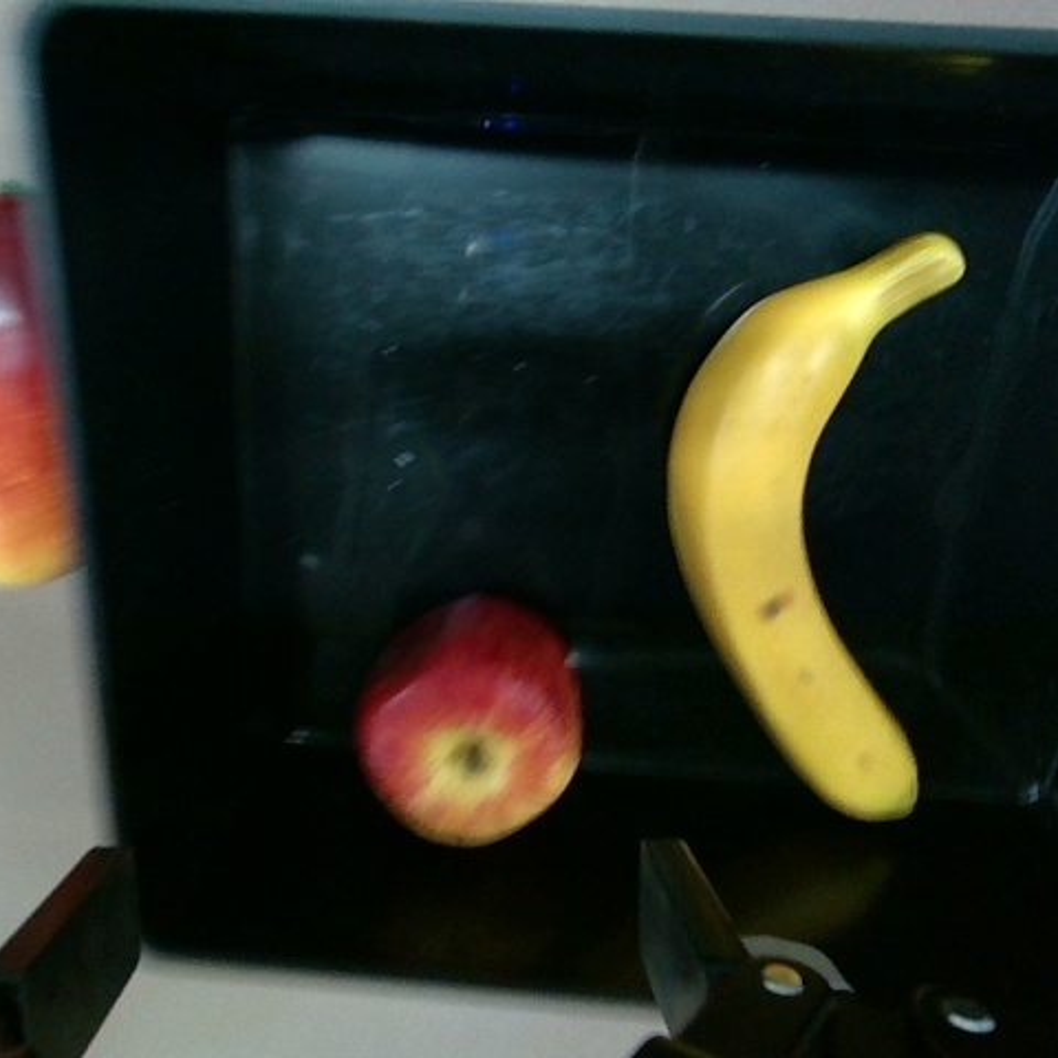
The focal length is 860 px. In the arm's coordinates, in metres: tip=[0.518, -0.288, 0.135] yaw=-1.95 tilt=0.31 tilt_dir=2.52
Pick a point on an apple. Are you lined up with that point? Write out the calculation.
Apple: at (468, 732)
Spot straight below the gripper: (448, 561)
Offset right in the image ≈ 0.009 m
Offset up in the image ≈ -0.028 m
Image right, in the arm's axes = (cos(yaw), sin(yaw)) = (cos(-1.95), sin(-1.95)) = (-0.370, -0.929)
Image up, in the arm's axes = (-sin(yaw), cos(yaw)) = (0.929, -0.370)
Move = offset right × image right + offset up × image up = 0.009 × (-0.370, -0.929) + (-0.028) × (0.929, -0.370) = (-0.029, 0.002) m
Target = tip + move = (0.518, -0.288) + (-0.029, 0.002) = (0.489, -0.286) m
Distance to move = √((-0.029)² + 0.002²) = 0.029 m
Lined up (within 0.02 m)? 0.029 ≥ 0.02, so no
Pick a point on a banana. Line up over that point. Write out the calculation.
Banana: at (765, 391)
Spot straight below the gripper: (448, 561)
Offset right in the image ≈ 0.092 m
Offset up in the image ≈ 0.066 m
Image right, in the arm's axes = (cos(yaw), sin(yaw)) = (cos(-1.95), sin(-1.95)) = (-0.370, -0.929)
Image up, in the arm's axes = (-sin(yaw), cos(yaw)) = (0.929, -0.370)
Move = offset right × image right + offset up × image up = 0.092 × (-0.370, -0.929) + 0.066 × (0.929, -0.370) = (0.027, -0.110) m
Target = tip + move = (0.518, -0.288) + (0.027, -0.110) = (0.545, -0.398) m
Distance to move = √(0.027² + (-0.110)²) = 0.113 m
Lined up before moving (within 0.02 m)? 0.113 ≥ 0.02, so no
